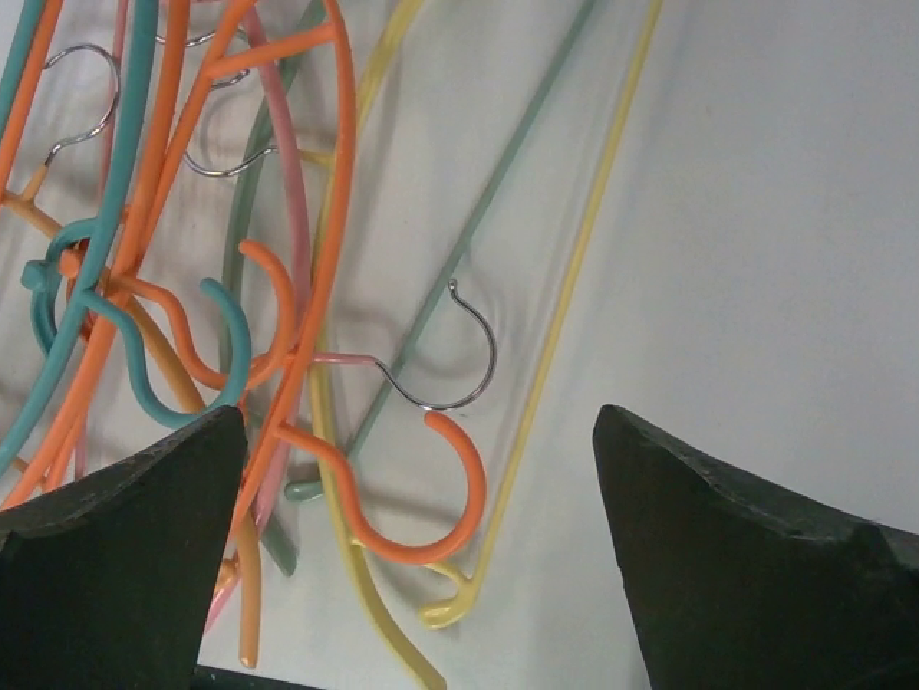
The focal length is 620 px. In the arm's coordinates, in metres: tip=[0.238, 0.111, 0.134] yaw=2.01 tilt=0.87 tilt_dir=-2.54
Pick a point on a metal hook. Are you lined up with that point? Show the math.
Metal hook: pixel (84, 46)
Spot straight below the gripper: (475, 372)
Gap right in the picture ≈ -0.197 m
Gap up in the picture ≈ 0.161 m
Picture right, in the arm's axes = (cos(yaw), sin(yaw)) = (cos(2.01), sin(2.01)) = (-0.425, 0.905)
Picture up, in the arm's axes = (-sin(yaw), cos(yaw)) = (-0.905, -0.425)
Move = gap right · picture right + gap up · picture up = -0.197 · (-0.425, 0.905) + 0.161 · (-0.905, -0.425) = (-0.062, -0.247) m
Goal = tip + move = (0.238, 0.111) + (-0.062, -0.247) = (0.176, -0.136) m
Length of the move = √((-0.062)² + (-0.247)²) = 0.255 m
Lined up (within 0.02 m)? 0.255 ≥ 0.02, so no
